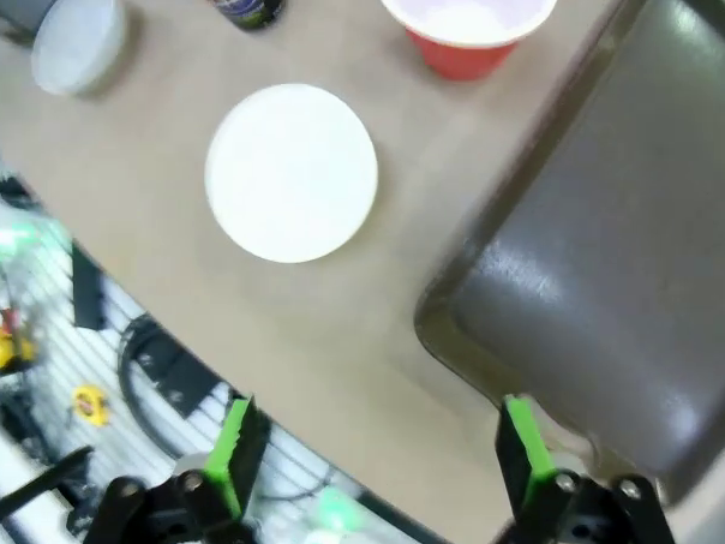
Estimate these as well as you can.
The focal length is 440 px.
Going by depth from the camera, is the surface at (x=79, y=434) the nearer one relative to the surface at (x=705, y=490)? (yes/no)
no

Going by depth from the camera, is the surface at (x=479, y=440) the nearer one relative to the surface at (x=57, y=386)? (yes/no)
yes

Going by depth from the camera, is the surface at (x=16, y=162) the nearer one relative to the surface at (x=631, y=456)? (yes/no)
no

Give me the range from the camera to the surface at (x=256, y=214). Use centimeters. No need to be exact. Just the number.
28

